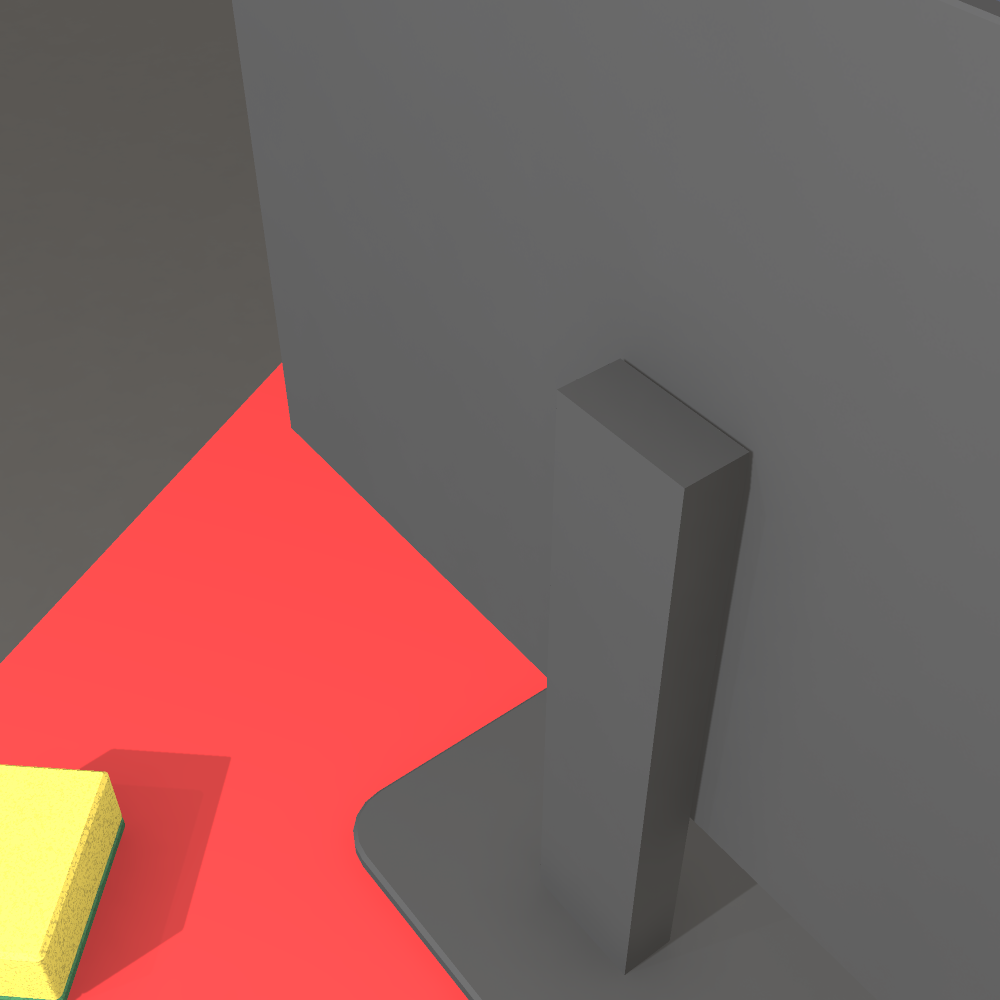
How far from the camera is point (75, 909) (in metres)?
0.560

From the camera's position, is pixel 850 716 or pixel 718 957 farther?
pixel 718 957

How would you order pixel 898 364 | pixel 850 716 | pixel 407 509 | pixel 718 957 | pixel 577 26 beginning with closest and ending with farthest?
pixel 898 364 → pixel 577 26 → pixel 850 716 → pixel 718 957 → pixel 407 509

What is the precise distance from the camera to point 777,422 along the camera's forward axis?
14.51 inches

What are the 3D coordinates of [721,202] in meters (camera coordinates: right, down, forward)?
(0.057, -0.077, 0.349)

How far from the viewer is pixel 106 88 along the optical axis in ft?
9.316

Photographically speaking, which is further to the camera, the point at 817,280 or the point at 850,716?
the point at 850,716

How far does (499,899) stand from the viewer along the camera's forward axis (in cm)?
58.0

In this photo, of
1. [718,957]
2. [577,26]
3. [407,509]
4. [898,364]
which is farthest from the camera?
[407,509]

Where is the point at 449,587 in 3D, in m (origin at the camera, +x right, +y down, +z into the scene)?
(-0.027, 0.047, 0.728)

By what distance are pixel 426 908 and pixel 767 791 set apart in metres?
0.188

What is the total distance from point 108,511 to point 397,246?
1489 mm

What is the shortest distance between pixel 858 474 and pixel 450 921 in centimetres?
31.0

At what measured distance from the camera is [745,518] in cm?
39.9

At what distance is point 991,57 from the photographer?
10.55 inches

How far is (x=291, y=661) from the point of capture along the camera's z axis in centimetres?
69.0

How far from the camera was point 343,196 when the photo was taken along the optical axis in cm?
52.0

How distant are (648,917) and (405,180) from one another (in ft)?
0.977

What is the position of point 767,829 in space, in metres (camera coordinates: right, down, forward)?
(0.092, 0.113, 0.465)

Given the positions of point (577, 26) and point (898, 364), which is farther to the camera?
point (577, 26)

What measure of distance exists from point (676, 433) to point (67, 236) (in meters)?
2.237

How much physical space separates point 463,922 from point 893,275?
0.363m

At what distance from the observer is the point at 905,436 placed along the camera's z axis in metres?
0.332
